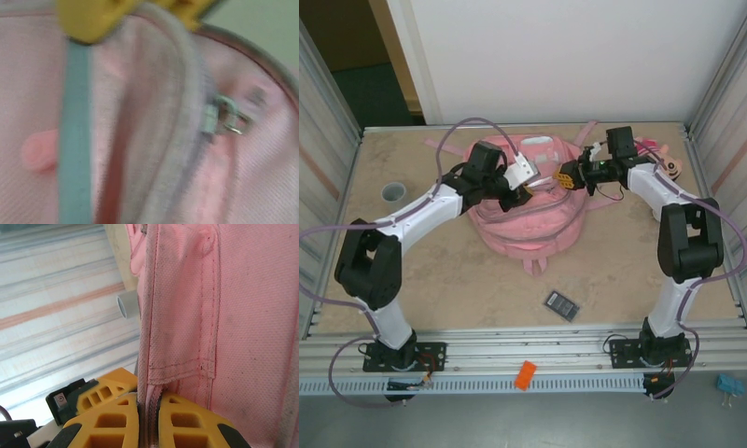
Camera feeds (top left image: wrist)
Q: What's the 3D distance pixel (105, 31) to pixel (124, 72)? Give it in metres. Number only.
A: 0.013
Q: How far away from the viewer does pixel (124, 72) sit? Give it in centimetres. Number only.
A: 10.8
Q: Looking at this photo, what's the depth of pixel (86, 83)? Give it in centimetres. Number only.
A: 10.6
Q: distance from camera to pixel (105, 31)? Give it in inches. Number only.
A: 4.1
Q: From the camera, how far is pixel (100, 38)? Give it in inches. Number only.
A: 4.2
